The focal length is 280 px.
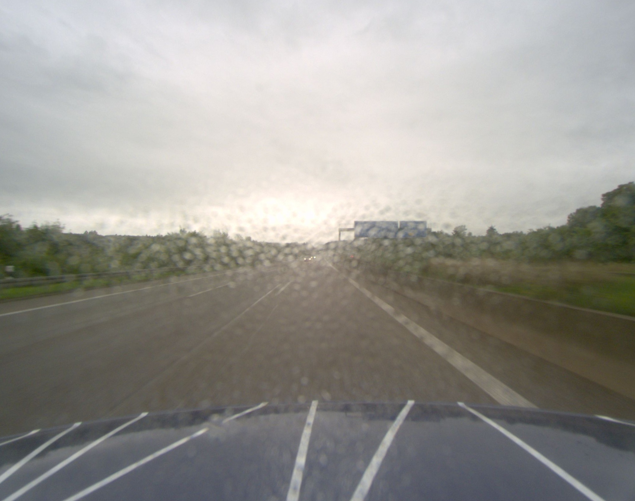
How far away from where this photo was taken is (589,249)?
30.3 metres

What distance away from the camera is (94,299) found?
39.7 feet

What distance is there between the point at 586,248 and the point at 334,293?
3415 cm

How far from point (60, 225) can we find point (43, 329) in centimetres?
2913

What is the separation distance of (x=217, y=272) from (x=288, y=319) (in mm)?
26064

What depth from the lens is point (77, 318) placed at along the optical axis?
818 centimetres

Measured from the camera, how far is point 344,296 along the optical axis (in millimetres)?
11289

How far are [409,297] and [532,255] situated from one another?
3942 centimetres

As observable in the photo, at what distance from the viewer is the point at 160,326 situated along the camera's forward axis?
7063 millimetres

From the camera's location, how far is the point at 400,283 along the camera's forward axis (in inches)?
432

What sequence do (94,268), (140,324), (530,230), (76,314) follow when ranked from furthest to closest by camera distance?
1. (530,230)
2. (94,268)
3. (76,314)
4. (140,324)

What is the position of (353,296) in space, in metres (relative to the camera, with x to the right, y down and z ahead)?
(1.47, 1.84, 11.39)

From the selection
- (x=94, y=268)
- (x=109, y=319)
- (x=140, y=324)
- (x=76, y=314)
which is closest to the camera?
(x=140, y=324)

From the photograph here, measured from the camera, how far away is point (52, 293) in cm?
1304

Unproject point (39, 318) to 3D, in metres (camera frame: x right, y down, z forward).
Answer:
(-8.16, 2.01, 8.23)

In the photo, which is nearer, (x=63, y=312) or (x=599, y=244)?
(x=63, y=312)

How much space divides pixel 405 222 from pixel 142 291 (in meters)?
53.9

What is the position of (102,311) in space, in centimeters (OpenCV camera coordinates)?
(-713, 202, 935)

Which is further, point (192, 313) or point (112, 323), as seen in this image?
point (192, 313)

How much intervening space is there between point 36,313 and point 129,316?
370 cm

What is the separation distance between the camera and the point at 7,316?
8769 mm

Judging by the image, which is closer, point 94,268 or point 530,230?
point 94,268

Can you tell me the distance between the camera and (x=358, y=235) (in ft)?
198
